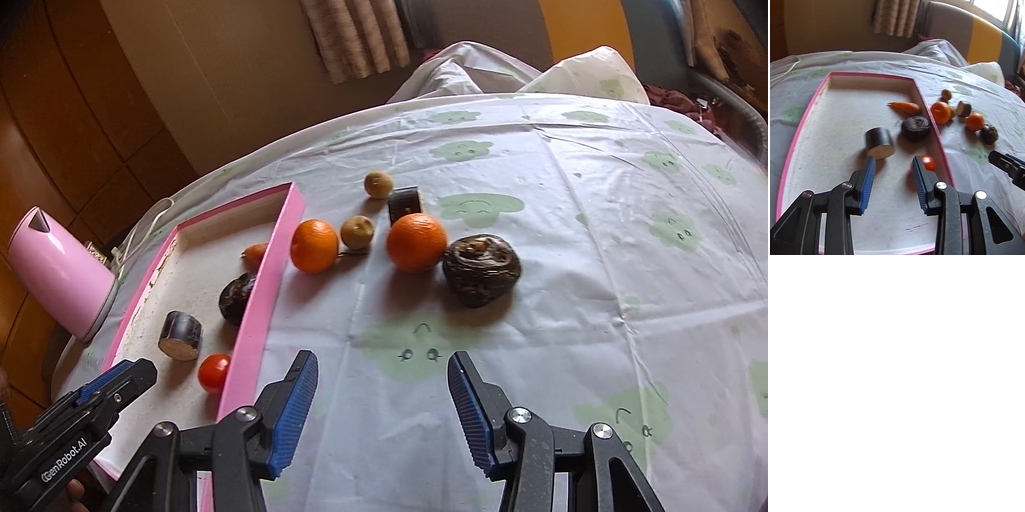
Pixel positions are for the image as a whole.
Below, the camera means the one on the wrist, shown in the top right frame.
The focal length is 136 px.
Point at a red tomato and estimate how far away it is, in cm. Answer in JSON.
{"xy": [928, 162], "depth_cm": 15.5}
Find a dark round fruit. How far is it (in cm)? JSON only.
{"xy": [915, 128], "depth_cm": 19.1}
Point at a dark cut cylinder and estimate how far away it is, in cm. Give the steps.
Pixel: (879, 142)
Opposite edges: (865, 145), (892, 141)
Apparent size = √((892 - 865)² + (145 - 141)²) = 27 px
Actual size ≈ 3.1 cm
Distance from the camera = focal length · actual size / apparent size = 136 · 3.1 / 27 = 15.6 cm
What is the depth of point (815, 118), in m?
0.197
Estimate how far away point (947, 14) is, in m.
0.730
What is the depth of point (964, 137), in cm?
22.9
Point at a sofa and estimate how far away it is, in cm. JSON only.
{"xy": [974, 33], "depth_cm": 80.0}
